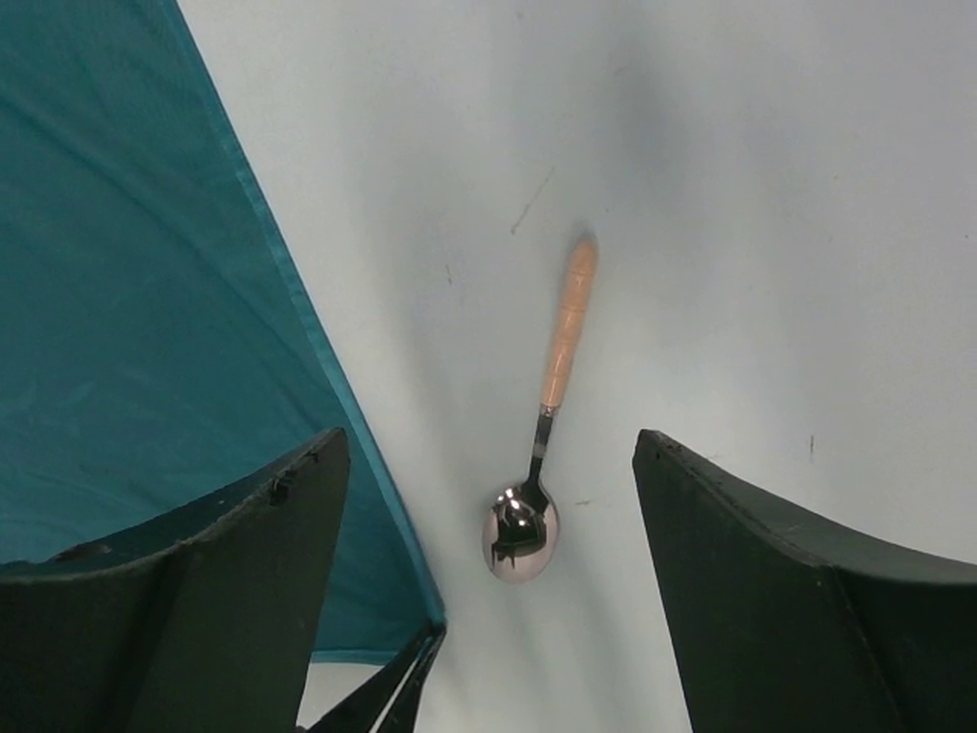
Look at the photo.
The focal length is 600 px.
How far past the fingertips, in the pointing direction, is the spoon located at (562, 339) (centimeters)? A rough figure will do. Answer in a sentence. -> The axial distance from the jaws to the spoon located at (562, 339) is 10 cm.
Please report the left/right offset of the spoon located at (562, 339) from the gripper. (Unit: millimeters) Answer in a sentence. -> The side-to-side move that centers the gripper on the spoon located at (562, 339) is 31 mm to the right.
